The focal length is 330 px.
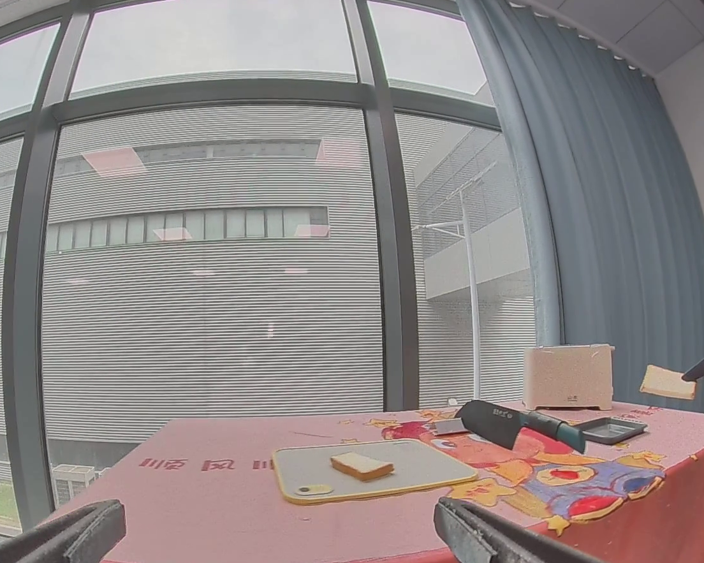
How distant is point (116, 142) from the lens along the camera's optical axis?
3.817 ft

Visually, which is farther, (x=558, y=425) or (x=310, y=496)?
(x=558, y=425)

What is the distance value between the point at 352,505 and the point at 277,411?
2.982ft

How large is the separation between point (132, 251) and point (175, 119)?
0.613m

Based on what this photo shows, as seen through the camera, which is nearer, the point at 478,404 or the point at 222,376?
the point at 478,404

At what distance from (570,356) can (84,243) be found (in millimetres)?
1658

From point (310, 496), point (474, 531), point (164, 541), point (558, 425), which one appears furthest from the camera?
point (558, 425)

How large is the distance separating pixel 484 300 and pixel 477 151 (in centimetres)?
70.9

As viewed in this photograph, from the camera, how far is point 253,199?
126.8cm

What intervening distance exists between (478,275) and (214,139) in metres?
1.232

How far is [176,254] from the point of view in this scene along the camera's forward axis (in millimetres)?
1149

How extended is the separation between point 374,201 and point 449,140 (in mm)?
522

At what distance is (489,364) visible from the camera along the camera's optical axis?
54.27 inches

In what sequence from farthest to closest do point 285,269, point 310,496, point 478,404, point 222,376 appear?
point 285,269 > point 222,376 > point 478,404 > point 310,496

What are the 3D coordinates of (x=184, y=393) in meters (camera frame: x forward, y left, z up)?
(1.058, 0.605, -0.404)

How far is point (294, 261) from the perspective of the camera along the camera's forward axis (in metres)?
1.263

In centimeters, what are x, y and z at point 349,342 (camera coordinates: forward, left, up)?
(125.9, 0.5, -22.8)

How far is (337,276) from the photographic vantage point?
1295 mm

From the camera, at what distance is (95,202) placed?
1.097 meters

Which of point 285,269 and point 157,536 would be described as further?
point 285,269

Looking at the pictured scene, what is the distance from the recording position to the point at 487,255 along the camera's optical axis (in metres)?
1.466

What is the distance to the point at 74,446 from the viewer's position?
35.02 inches

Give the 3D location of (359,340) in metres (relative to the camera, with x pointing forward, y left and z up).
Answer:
(1.271, -0.034, -0.222)
